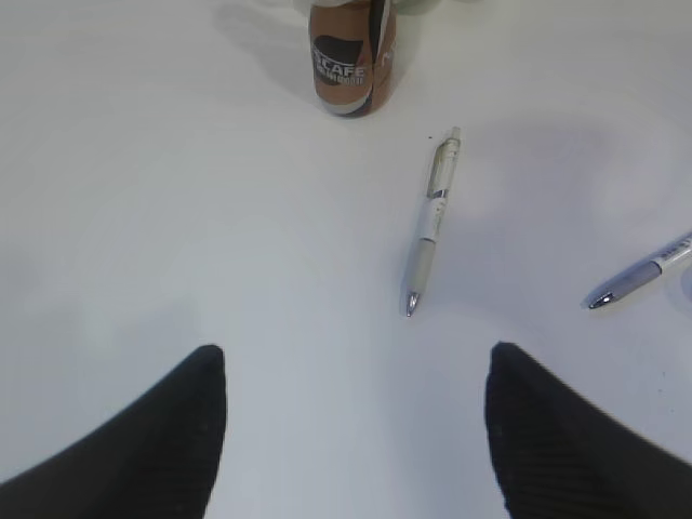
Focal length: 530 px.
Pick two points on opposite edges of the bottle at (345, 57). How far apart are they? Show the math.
True size ≈ 5.4 cm
Opposite edges: (313, 57), (393, 57)
Apparent size = 393 − 313 = 80 px
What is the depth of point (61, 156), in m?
0.395
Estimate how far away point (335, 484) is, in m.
0.322
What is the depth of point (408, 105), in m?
0.410
